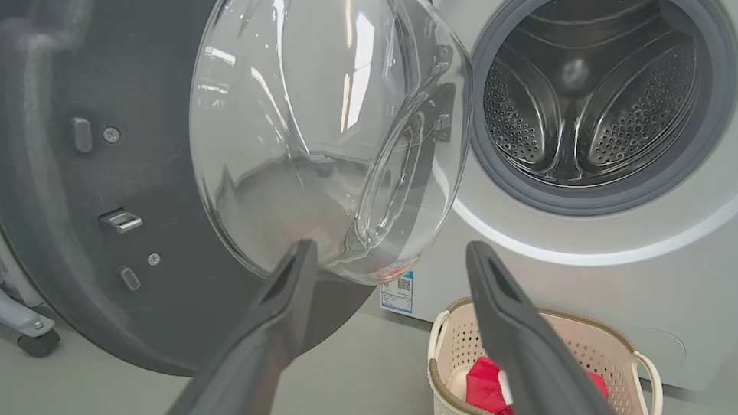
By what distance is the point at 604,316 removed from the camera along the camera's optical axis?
568 mm

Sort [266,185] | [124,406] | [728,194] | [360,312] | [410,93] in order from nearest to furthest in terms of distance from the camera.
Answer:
[266,185] < [410,93] < [728,194] < [124,406] < [360,312]

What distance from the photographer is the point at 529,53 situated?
31.26 inches

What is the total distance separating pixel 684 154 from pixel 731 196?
0.08 meters

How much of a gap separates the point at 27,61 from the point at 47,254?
0.09 metres

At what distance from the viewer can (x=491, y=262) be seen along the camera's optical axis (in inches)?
3.53

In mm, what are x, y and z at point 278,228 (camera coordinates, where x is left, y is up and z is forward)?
(61, -16, 259)

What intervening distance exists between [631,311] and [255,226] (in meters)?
0.59

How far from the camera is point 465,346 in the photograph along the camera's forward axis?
0.63 m

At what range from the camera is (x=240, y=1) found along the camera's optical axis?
229 mm

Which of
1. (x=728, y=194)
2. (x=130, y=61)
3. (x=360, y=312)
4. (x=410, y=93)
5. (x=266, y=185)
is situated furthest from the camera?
(x=360, y=312)

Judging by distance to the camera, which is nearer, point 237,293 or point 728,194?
point 237,293

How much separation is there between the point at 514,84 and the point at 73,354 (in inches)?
41.08

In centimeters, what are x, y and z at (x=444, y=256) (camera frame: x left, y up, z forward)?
(-13.2, -9.0, 64.4)

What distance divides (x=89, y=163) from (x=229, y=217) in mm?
84

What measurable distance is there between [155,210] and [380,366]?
0.55 m

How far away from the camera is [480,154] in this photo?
56.4 centimetres

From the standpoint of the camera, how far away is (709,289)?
0.48 metres

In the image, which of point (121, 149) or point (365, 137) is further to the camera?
point (365, 137)

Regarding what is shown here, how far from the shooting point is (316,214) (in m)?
0.26

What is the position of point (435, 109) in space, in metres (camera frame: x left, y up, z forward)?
(-0.060, 0.088, 0.337)

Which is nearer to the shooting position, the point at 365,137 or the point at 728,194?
the point at 365,137

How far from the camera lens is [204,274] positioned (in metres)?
0.25
